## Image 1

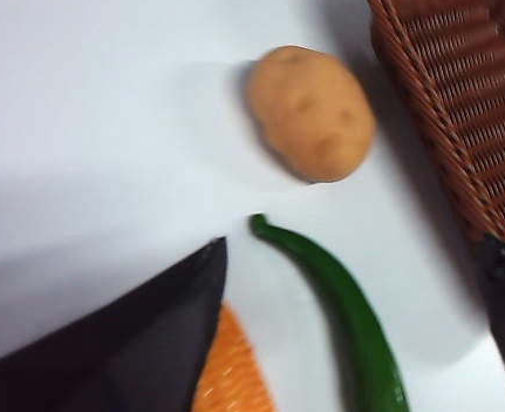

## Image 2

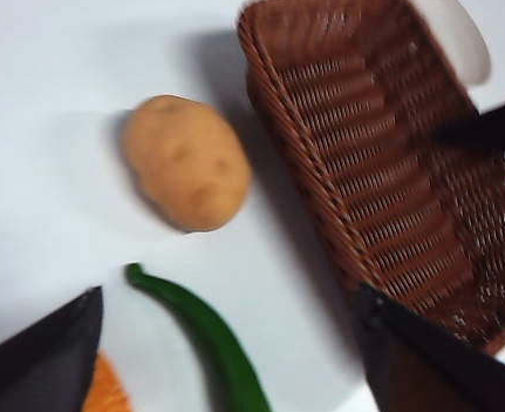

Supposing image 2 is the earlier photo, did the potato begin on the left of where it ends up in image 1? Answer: yes
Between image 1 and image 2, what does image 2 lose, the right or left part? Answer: left
